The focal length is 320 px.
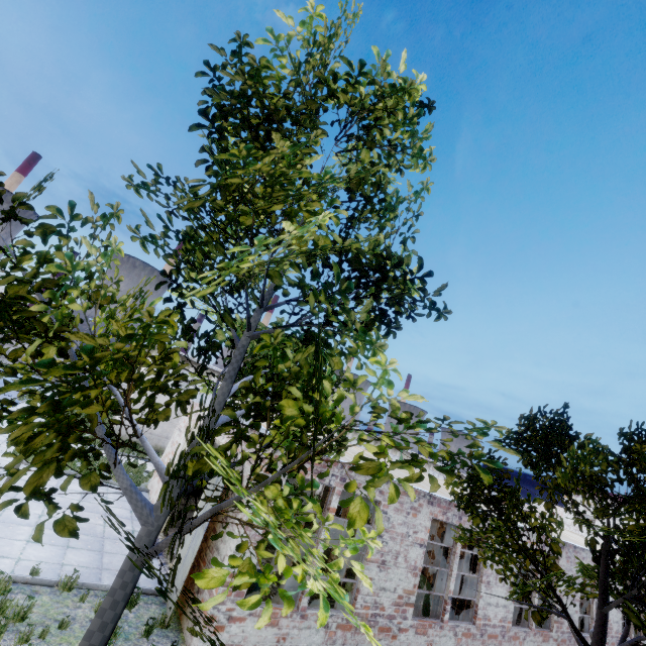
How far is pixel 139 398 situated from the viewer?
137 inches

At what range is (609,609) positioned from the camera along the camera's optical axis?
6953 mm

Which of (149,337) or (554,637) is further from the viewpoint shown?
(554,637)

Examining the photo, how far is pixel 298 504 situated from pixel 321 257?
10.3 ft

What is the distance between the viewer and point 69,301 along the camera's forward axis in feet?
10.1

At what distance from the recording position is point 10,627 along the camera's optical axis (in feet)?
21.1

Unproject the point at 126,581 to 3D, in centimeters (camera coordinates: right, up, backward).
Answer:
(-214, -282, -352)

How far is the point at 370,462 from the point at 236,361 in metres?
2.95

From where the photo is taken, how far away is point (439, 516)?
11.9 metres

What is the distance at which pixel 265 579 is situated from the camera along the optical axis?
8.36 ft

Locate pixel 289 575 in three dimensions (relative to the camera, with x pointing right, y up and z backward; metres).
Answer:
(-0.27, -2.05, -2.62)

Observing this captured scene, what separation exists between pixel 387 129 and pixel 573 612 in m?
23.6

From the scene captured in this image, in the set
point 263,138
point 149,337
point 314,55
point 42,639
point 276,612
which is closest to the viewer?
point 149,337

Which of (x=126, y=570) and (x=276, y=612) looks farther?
(x=276, y=612)

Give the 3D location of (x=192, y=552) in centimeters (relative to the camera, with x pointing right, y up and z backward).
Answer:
(-351, -616, -866)

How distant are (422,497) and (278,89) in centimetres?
1249

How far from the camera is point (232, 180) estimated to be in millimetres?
2896

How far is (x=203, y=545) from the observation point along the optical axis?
9.33 metres

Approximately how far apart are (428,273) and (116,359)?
3.44m

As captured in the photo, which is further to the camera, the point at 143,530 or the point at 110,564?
the point at 110,564

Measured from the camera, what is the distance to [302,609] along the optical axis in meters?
8.71

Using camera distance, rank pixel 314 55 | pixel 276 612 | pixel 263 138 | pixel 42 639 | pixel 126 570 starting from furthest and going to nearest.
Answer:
pixel 276 612
pixel 42 639
pixel 263 138
pixel 314 55
pixel 126 570

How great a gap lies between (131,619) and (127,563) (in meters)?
6.70
